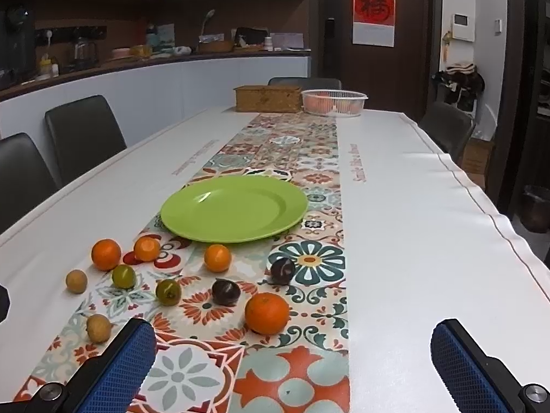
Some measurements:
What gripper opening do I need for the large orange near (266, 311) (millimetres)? 39mm wide.
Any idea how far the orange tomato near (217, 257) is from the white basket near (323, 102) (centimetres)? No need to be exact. Best guess: 99cm.
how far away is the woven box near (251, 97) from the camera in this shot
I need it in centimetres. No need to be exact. The depth is 125cm.
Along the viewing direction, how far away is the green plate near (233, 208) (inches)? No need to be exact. It's roughly 20in from the lens.
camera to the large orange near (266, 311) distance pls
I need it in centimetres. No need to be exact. The camera is 29cm from the large orange near (266, 311).
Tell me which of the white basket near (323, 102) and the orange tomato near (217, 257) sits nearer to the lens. The orange tomato, I think.
